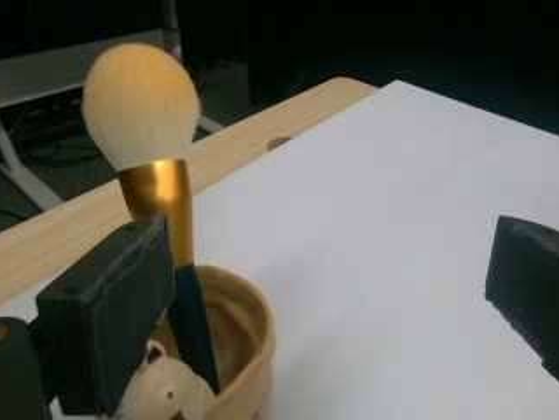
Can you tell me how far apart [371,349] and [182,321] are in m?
0.132

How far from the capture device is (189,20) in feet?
6.925

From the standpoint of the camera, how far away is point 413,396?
0.219 metres

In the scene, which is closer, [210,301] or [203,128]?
[210,301]

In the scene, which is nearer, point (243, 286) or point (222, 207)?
point (243, 286)

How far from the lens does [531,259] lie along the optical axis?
0.259 ft

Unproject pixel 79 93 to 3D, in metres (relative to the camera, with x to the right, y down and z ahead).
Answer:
(-0.990, -0.577, 1.920)

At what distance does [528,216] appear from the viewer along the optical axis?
0.350 m

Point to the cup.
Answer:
(247, 350)

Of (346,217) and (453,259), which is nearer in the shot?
(453,259)

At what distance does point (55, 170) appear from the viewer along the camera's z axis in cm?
152.8

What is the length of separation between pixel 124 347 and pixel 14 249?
31.0cm

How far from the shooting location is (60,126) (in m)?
1.774

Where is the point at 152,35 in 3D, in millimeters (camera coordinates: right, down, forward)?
(-543, -749, 1654)

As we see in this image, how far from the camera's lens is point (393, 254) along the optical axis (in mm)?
305

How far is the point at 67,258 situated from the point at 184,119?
0.702 feet

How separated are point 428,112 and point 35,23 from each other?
1.534 m

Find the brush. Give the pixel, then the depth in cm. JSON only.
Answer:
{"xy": [142, 105], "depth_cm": 15.2}

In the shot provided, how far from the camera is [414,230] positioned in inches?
12.94
